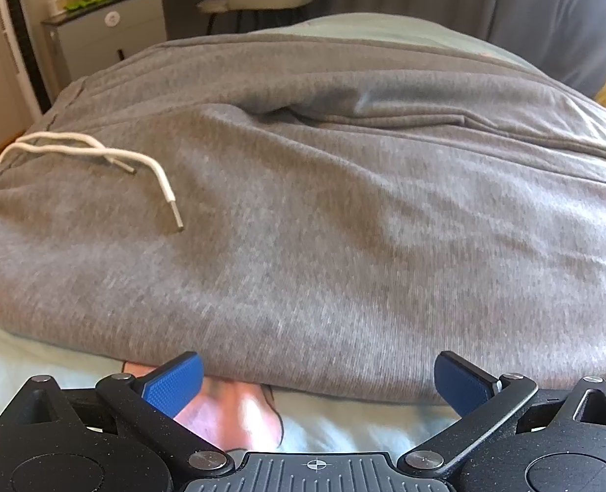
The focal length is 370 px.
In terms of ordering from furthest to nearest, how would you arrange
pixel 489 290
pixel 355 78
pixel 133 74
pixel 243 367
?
pixel 133 74
pixel 355 78
pixel 489 290
pixel 243 367

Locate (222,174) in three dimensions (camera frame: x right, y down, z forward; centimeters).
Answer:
(-6.1, -5.5, 27.3)

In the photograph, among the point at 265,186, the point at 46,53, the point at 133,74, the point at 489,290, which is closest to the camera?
the point at 489,290

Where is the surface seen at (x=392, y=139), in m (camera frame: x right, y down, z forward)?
(0.077, -0.094, 0.308)

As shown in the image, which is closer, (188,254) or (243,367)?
(243,367)

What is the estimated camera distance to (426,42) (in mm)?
550

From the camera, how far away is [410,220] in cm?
24.6

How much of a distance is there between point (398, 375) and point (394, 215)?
115 mm

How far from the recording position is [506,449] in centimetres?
5.7

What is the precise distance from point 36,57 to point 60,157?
1.211 meters

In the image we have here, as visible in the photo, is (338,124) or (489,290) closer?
(489,290)

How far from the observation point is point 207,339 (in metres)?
0.180

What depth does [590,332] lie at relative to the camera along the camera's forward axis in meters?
0.184

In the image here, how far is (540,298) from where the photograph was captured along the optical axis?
20.5cm

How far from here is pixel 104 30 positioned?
983mm

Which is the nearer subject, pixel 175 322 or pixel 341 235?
pixel 175 322

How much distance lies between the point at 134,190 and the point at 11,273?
0.365ft

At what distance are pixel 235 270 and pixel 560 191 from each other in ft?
0.956

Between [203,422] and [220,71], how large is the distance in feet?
1.315

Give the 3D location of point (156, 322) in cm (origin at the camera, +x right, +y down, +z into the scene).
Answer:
(-7.8, 3.9, 18.1)

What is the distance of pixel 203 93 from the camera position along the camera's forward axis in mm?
366

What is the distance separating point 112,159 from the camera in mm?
262

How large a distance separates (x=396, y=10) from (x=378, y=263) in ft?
4.847
